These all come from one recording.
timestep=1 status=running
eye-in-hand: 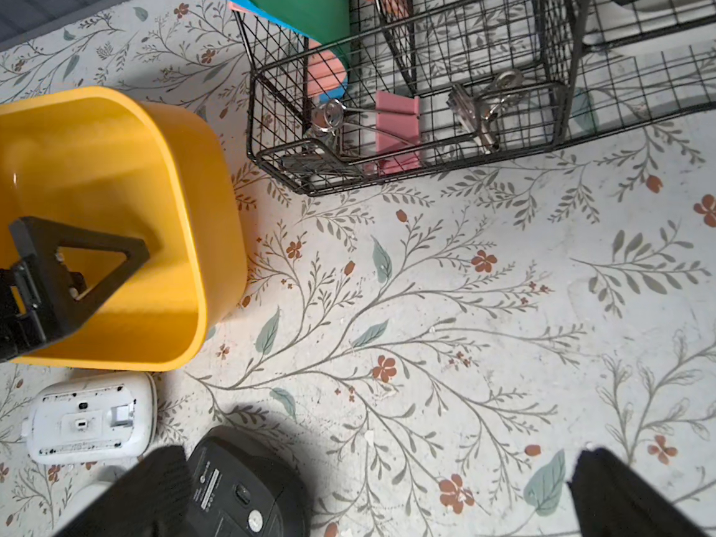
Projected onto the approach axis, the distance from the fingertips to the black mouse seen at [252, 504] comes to 3.5 inches.
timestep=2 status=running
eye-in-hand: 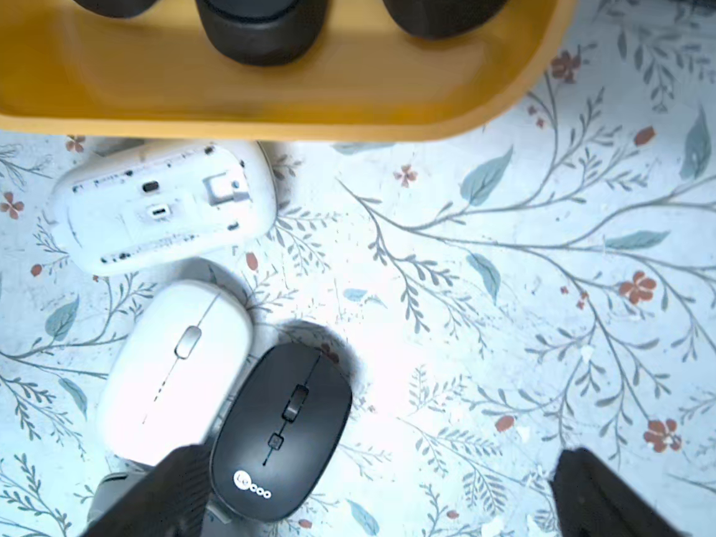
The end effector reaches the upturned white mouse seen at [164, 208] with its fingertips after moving 4.2 inches to the left, 0.3 inches up and 4.8 inches forward.
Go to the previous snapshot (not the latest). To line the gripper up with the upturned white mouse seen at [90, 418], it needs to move 8.4 inches to the left.
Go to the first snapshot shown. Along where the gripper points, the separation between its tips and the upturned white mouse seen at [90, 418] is 5.9 inches.
